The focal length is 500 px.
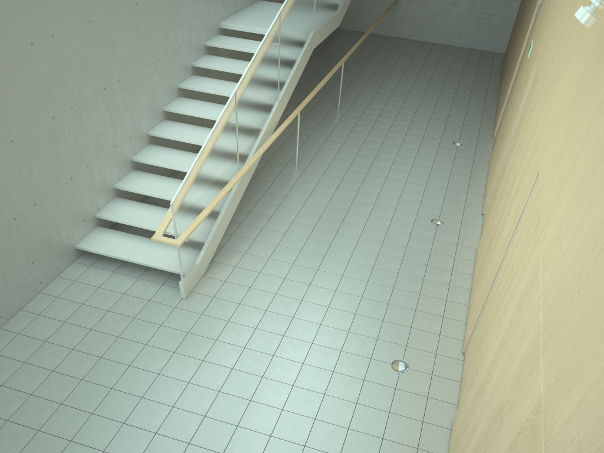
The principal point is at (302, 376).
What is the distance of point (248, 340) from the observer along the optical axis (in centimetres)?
534

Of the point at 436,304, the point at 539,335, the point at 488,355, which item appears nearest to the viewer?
the point at 539,335

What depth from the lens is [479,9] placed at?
12.8 meters

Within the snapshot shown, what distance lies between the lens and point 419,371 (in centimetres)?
517

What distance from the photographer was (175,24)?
6818 millimetres

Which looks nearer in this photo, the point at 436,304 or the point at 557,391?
the point at 557,391

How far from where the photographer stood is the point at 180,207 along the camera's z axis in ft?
16.8

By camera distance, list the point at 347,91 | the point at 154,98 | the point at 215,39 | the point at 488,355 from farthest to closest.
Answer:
the point at 347,91 > the point at 215,39 > the point at 154,98 > the point at 488,355

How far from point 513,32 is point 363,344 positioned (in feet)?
37.1

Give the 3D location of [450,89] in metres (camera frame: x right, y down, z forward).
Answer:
(3.28, -6.34, 11.09)

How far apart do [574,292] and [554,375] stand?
383 mm

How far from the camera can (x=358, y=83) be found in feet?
36.2

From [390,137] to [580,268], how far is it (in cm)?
794

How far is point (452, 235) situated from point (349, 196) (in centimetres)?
168

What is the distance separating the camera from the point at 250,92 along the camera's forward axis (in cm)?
601

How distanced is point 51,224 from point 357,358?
12.2ft

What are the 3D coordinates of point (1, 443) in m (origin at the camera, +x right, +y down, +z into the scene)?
(-2.59, 0.57, 4.31)

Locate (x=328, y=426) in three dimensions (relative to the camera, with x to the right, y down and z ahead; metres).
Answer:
(0.24, 0.46, 4.63)

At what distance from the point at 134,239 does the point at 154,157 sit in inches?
52.2

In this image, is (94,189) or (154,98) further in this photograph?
(154,98)

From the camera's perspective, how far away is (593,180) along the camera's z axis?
2.39 meters

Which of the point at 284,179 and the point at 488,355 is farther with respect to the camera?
the point at 284,179

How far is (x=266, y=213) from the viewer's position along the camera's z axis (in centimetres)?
711
